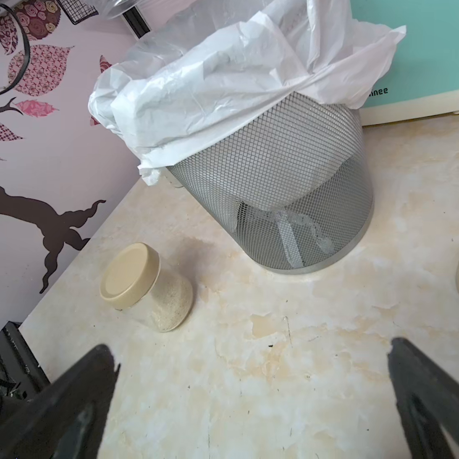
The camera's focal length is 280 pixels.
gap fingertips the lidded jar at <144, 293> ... 30.8cm
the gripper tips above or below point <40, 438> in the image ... above
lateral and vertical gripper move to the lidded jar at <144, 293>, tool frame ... left: 14.0cm / down: 17.7cm
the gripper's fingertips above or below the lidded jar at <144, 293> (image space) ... below
